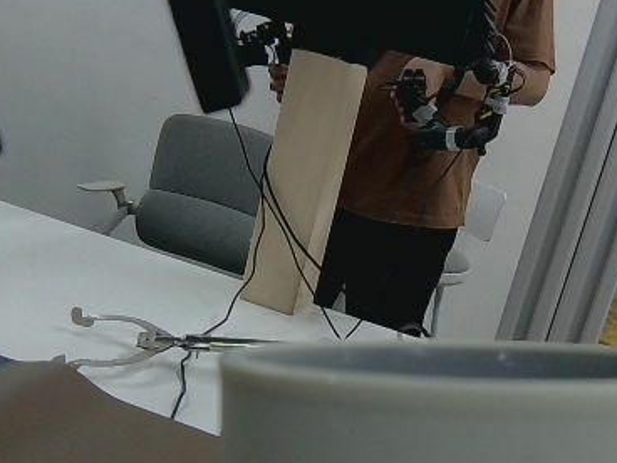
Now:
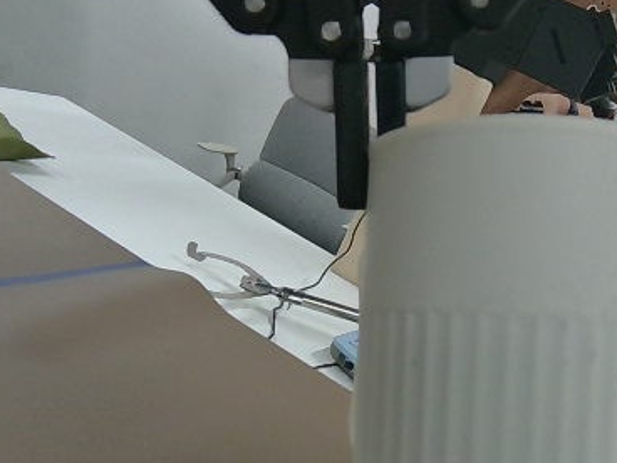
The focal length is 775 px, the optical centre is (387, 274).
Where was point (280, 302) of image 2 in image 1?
[187, 352]
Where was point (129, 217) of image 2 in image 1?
[0, 294]
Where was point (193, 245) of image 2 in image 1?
[78, 311]
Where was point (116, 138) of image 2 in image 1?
out of view
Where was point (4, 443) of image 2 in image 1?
out of view
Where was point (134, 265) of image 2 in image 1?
out of view
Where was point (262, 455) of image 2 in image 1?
out of view
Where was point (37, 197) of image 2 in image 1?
out of view
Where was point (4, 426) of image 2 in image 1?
out of view
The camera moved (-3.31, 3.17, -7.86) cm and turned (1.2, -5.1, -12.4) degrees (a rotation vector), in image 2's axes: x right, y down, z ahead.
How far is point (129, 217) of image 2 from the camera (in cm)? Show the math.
Match in image 1: (0, 294)
Lens distortion: small
With the camera's turn undone = (0, 294) rotated by (-1.2, 5.1, 12.4) degrees = (85, 236)
Disparity in x = 85 - 129 = -44 px
Pixels from centre = 85 - 387 = -302 px
Depth = (focal length * move right - pixels from centre * move ahead) / disparity = (775 * (-3.31) - (-302) * (-7.86)) / (-44) = (-2565.25 - 2373.72) / (-44) = -4938.97 / (-44) = 112.2 cm
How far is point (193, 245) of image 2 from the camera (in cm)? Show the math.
Match in image 1: (78, 311)
Lens distortion: small
With the camera's turn undone = (78, 311) rotated by (-1.2, 5.1, 12.4) degrees = (152, 268)
Disparity in x = 152 - 193 = -41 px
Pixels from centre = 152 - 387 = -235 px
Depth = (focal length * move right - pixels from centre * move ahead) / disparity = (775 * (-3.31) - (-235) * (-7.86)) / (-41) = (-2565.25 - 1847.1) / (-41) = -4412.35 / (-41) = 107.6 cm
